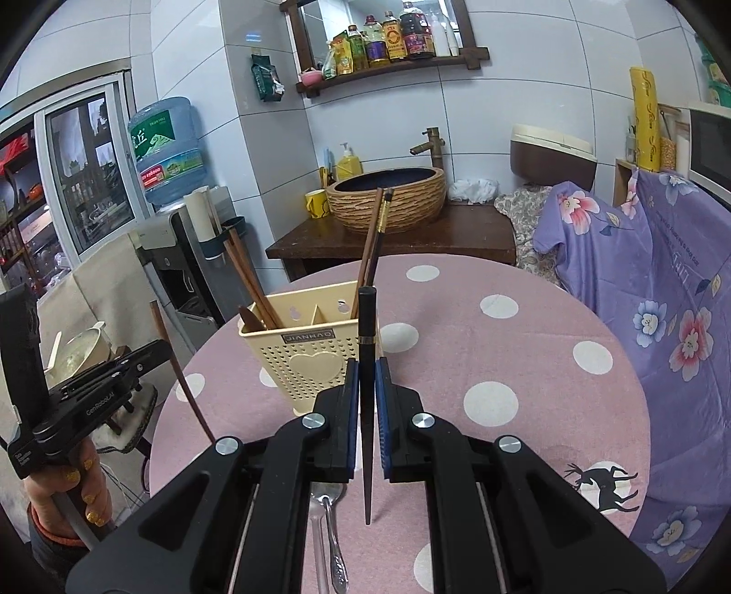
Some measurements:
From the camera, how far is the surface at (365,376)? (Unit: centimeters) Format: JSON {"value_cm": 11.8}
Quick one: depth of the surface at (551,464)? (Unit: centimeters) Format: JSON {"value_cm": 21.3}
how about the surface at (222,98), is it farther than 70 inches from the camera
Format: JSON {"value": false}
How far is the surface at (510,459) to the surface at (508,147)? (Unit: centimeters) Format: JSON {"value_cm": 109.3}
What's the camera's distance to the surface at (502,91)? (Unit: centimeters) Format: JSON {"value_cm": 72.0}
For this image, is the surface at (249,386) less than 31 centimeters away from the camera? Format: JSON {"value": false}
